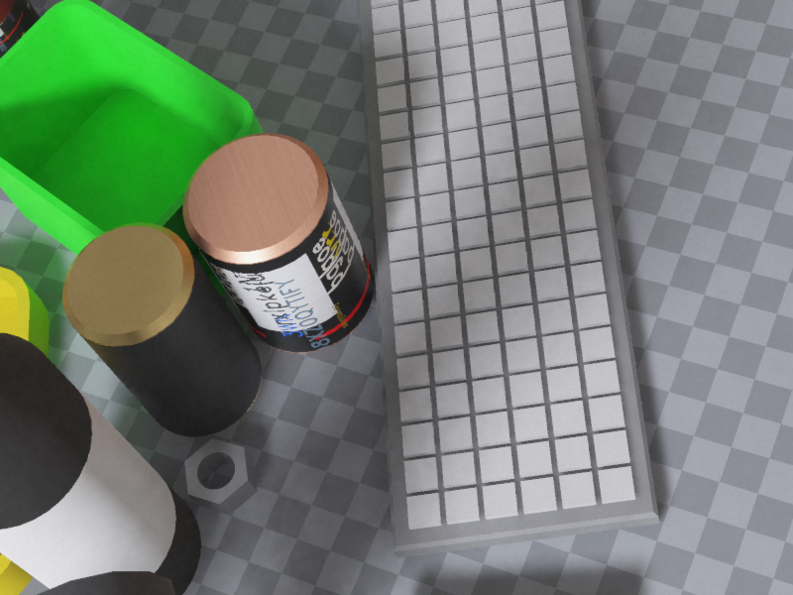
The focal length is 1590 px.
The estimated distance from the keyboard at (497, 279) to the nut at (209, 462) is 17.8 centimeters.
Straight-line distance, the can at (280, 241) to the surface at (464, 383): 12.4 centimeters.
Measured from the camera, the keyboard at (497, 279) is 83.3 centimeters away.
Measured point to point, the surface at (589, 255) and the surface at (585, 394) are 7.7 centimeters apart.
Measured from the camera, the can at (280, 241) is 75.7 centimeters away.
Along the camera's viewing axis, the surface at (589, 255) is 82.5 centimeters out.
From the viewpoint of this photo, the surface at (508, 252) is 83.5 centimeters away.
